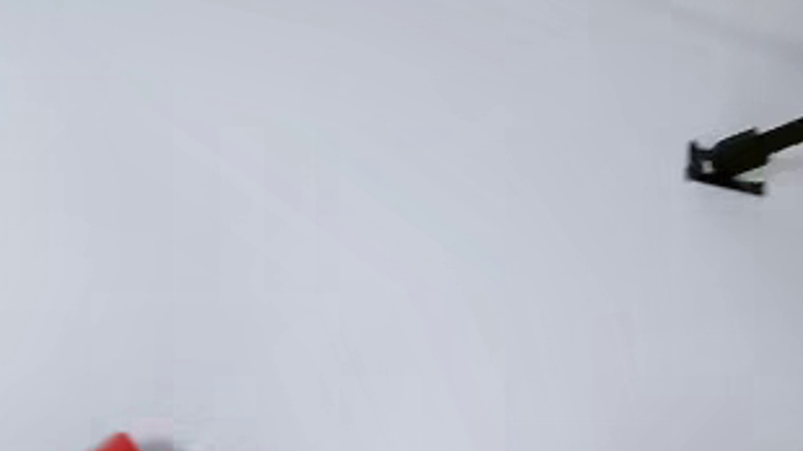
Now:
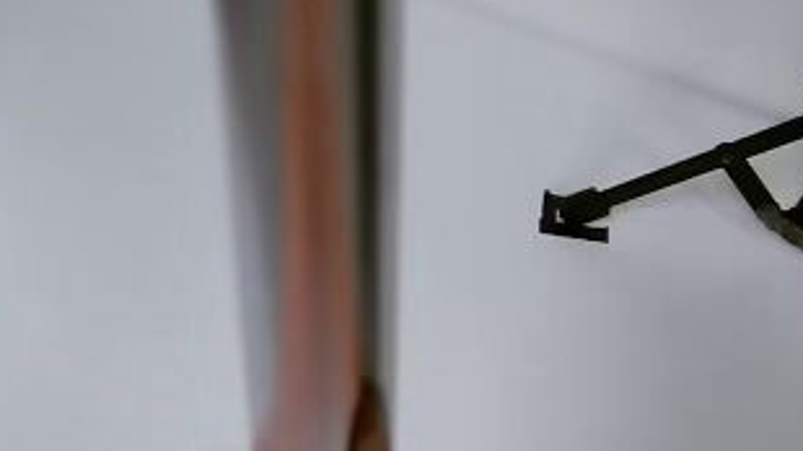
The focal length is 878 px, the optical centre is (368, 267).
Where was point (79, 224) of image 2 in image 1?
[173, 109]
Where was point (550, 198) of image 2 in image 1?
[696, 150]
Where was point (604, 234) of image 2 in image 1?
[760, 188]
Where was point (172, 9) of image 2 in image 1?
out of view
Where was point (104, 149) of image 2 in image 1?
[206, 50]
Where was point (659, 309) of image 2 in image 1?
out of view
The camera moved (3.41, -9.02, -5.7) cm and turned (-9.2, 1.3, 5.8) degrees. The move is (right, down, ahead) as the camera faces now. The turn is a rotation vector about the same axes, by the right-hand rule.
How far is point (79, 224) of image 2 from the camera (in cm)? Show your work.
In image 1: (173, 109)
Lens distortion: small
Corrected for the turn = (173, 109) rotated by (9.2, -1.3, -5.8) degrees = (120, -20)
Shift in y = -20 - 224 = -244 px
Pixels from centre = -20 - 267 = -287 px
Depth = (focal length * move down - pixels from centre * move ahead) / shift = (878 * (-9.02) - (-287) * (-5.7)) / (-244) = (-7919.56 - 1635.9) / (-244) = -9555.46 / (-244) = 39.2 cm
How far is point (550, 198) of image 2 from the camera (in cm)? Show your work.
In image 1: (696, 150)
Lens distortion: small
Corrected for the turn = (696, 150) rotated by (9.2, -1.3, -5.8) degrees = (664, -29)
Shift in y = -29 - 198 = -227 px
Pixels from centre = -29 - 267 = -296 px
Depth = (focal length * move down - pixels from centre * move ahead) / shift = (878 * (-9.02) - (-296) * (-5.7)) / (-227) = (-7919.56 - 1687.2) / (-227) = -9606.76 / (-227) = 42.3 cm
